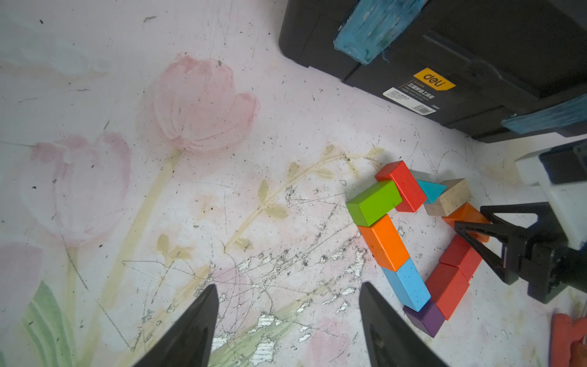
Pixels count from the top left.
Please give the horizontal and the vertical move that line up the jaws with the purple cube @ (426, 319). [cm] A rough figure will do. Leave out the unit. Count right and down as positive.
Answer:
+17, +17
how far forward must the claw go to be level with the purple cube @ (426, 319)
[cm] A rough figure will do. Leave out the unit.
Answer:
9
If we only count the gripper's forward direction, how far is the light blue brick @ (406, 282) from the fingertips? [cm] A rough figure will do. Leave out the unit.
Answer:
11
